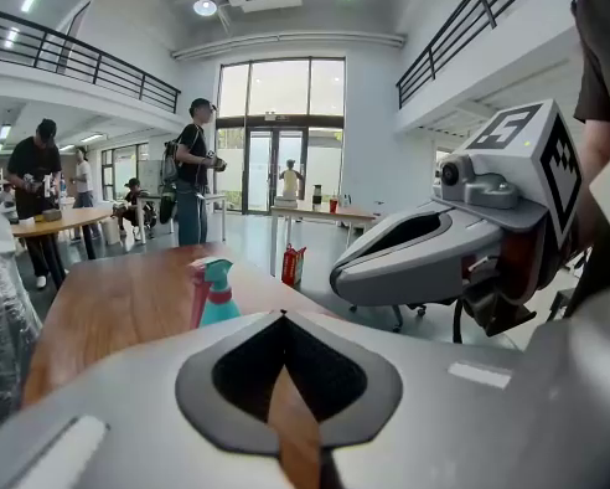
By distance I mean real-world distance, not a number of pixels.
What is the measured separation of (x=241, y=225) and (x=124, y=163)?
168.25 inches

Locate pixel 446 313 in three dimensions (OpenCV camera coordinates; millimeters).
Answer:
(1309, 661, 1527)

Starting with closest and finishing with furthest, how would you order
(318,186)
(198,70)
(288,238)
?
(318,186)
(288,238)
(198,70)

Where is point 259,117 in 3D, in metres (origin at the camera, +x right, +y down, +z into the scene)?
(-1.069, -3.123, 3.883)

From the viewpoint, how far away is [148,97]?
2489 mm

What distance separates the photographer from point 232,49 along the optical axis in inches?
112.13

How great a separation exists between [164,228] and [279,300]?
11.891 ft

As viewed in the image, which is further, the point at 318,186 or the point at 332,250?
the point at 332,250

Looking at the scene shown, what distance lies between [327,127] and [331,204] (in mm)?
3338

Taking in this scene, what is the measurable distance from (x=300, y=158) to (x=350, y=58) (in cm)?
274.2

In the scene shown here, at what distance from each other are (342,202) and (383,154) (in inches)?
56.68

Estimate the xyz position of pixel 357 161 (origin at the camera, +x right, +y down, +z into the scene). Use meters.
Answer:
(1.210, -1.810, 3.895)

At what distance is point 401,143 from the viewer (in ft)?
12.013

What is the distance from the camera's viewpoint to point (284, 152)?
4.205 metres

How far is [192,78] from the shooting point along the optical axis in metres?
3.230

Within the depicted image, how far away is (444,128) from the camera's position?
10.399 feet

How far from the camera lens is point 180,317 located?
32.9 cm

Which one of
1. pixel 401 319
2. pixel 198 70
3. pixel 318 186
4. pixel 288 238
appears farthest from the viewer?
pixel 198 70

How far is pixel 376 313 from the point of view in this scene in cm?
153.1

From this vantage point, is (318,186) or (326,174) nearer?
(318,186)

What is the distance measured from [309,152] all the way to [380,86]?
230.9 centimetres

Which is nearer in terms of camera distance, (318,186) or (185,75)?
(318,186)

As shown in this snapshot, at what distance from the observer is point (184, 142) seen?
131.6 cm
